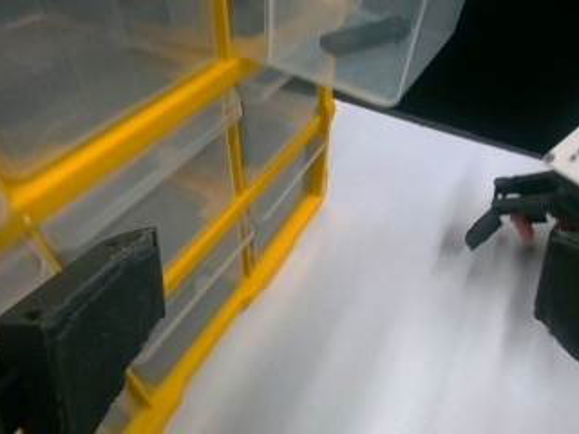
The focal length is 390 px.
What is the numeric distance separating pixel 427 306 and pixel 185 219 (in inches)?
9.47

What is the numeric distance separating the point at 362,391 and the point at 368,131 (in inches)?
13.95

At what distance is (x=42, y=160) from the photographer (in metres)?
0.142

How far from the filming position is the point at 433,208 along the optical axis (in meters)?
0.441

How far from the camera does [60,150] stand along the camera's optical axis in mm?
146

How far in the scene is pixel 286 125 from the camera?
11.74 inches

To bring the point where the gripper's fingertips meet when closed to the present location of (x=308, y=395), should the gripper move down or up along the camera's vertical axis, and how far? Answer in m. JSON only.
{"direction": "down", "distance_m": 0.129}

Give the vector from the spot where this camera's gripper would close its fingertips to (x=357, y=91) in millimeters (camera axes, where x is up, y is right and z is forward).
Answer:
(66, 15, 69)

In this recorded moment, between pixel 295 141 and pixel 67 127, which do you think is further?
pixel 295 141

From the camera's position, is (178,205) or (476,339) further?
(476,339)

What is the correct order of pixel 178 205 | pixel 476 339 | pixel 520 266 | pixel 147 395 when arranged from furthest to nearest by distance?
pixel 520 266 > pixel 476 339 > pixel 147 395 > pixel 178 205

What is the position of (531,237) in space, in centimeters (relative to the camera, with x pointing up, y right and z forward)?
(-2.0, 22.8, 35.4)

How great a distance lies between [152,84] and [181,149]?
31 mm

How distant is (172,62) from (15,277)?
0.348 ft

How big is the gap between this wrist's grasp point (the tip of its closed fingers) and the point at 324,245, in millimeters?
294

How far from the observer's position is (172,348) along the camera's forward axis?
275 millimetres

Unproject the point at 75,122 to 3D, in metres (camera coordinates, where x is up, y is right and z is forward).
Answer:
(0.035, -0.078, 0.148)

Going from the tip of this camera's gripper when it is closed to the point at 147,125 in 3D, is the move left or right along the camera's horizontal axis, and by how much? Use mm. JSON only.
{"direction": "left", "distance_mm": 77}

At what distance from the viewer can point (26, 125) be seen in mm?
135

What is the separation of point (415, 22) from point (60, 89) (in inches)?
5.41

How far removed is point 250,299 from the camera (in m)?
0.342

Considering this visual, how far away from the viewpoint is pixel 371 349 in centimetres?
32.6

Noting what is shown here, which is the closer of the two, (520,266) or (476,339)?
(476,339)

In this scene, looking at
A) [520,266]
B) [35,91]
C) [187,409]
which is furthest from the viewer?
[520,266]

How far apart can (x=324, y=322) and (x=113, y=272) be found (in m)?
0.289

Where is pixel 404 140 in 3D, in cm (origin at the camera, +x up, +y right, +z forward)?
(10.5, 15.8, 52.8)

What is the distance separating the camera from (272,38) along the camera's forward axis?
187mm
